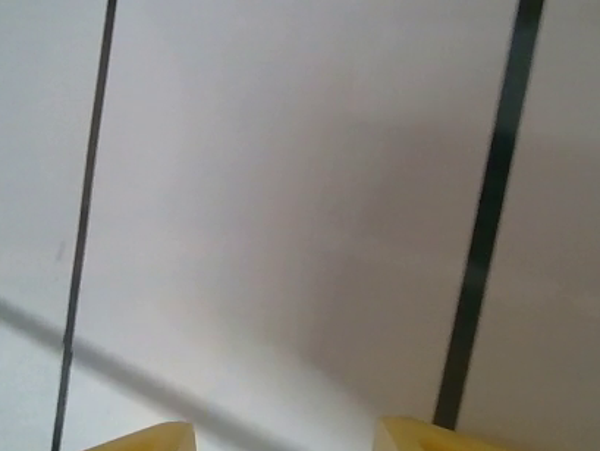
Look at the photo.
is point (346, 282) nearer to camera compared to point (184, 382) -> yes
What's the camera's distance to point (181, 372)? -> about 12.8 centimetres
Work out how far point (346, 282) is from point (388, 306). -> about 0.9 centimetres
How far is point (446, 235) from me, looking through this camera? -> about 9.6 centimetres
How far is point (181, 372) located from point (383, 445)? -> about 5.7 centimetres
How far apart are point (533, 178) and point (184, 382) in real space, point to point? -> about 8.4 centimetres
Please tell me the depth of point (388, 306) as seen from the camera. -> about 10.1 centimetres
